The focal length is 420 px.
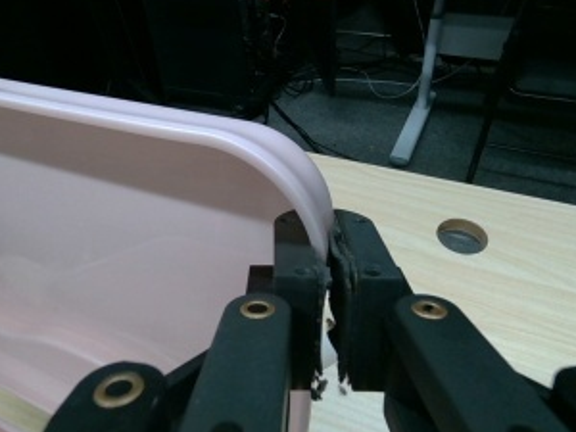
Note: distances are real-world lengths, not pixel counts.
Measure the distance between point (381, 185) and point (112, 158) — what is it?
1.272 feet

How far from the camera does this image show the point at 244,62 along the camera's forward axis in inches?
61.36

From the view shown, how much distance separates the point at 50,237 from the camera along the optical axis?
0.184 m

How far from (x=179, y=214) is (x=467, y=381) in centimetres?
11.3

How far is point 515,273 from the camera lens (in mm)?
391

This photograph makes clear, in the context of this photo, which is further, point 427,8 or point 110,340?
point 427,8

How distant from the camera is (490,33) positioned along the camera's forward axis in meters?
1.429

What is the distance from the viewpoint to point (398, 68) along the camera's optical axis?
2.022 metres

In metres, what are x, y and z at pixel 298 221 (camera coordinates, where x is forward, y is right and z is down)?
(0.099, 0.002, 0.001)

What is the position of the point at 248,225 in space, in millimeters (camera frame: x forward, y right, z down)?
(132, -12, 3)

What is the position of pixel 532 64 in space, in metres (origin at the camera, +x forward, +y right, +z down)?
(1.085, 0.636, -0.395)

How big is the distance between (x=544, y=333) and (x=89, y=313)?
0.347 meters

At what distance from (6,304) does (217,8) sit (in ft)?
4.687

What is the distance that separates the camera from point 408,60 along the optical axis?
2017mm

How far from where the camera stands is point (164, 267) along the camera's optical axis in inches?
6.56

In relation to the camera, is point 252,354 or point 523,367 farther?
point 523,367

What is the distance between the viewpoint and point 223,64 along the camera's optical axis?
5.122 ft

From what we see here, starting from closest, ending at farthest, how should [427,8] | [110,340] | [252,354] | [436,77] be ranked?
[252,354], [110,340], [427,8], [436,77]

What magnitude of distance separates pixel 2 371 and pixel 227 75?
1.514 meters

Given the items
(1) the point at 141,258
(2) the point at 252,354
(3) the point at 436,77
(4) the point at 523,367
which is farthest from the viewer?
(3) the point at 436,77

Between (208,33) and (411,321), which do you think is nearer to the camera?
(411,321)

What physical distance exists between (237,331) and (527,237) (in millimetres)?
436

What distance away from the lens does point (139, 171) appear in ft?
0.463
